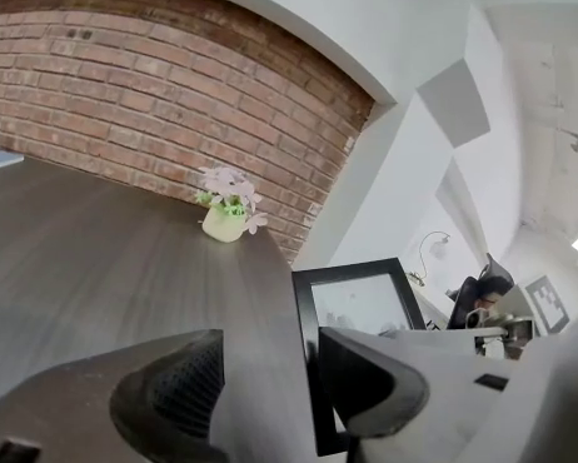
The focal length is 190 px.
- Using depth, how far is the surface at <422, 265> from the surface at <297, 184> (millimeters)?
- Around 1145mm.
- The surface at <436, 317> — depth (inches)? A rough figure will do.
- Around 33in.
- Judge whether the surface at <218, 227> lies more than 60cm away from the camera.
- No.
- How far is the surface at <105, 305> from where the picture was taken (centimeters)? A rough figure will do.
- Around 17cm.
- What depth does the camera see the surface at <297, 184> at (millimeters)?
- Around 730mm.
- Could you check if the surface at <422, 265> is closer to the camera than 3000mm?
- Yes.
